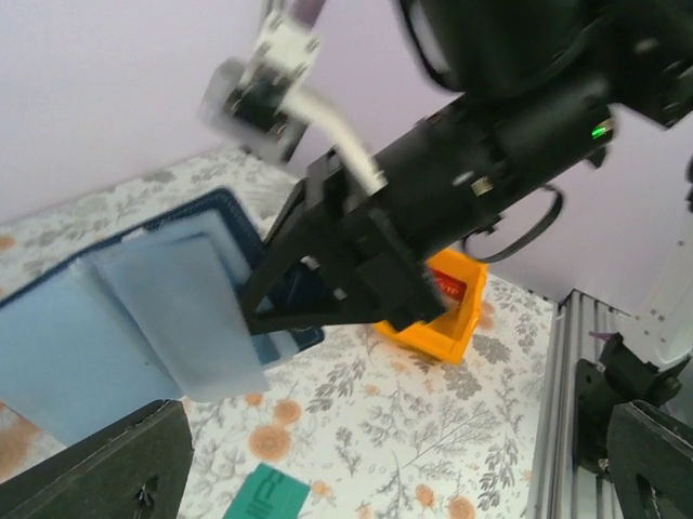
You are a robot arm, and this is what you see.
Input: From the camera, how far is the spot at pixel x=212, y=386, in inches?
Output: around 10.2 inches
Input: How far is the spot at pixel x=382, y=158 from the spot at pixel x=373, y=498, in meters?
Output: around 0.361 meters
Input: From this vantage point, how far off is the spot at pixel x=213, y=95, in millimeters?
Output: around 182 millimeters
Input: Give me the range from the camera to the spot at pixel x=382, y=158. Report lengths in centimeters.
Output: around 21.5 centimeters
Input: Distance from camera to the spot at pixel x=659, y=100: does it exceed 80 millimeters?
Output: yes
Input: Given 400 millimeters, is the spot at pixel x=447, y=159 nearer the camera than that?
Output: yes
